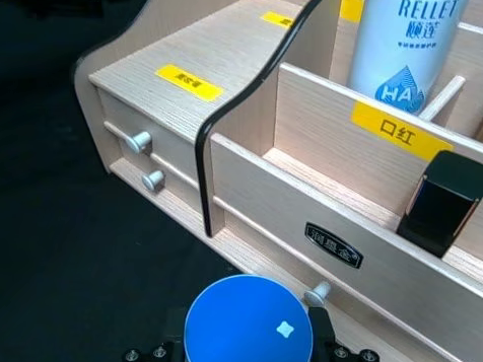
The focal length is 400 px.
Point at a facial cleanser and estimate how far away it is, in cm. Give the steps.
Pixel: (414, 24)
Opposite edges: (365, 3), (453, 37)
Span in the image = √((453 - 365)² + (37 - 3)²) = 94 px
True span ≈ 4.3 cm
Depth = focal length × true span / span in the image = 400 × 4.3 / 94 = 18.3 cm
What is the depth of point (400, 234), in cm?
16.3
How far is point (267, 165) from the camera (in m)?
0.189
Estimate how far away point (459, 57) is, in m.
0.210
